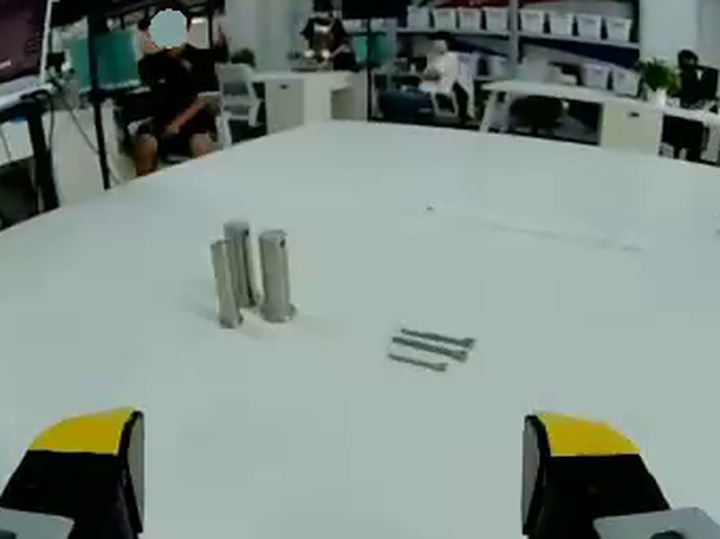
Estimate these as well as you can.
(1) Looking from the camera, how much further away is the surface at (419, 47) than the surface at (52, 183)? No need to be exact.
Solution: About 419 centimetres.
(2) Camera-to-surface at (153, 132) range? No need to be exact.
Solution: The surface at (153, 132) sits about 222 centimetres away.
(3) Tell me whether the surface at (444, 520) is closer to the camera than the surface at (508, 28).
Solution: Yes
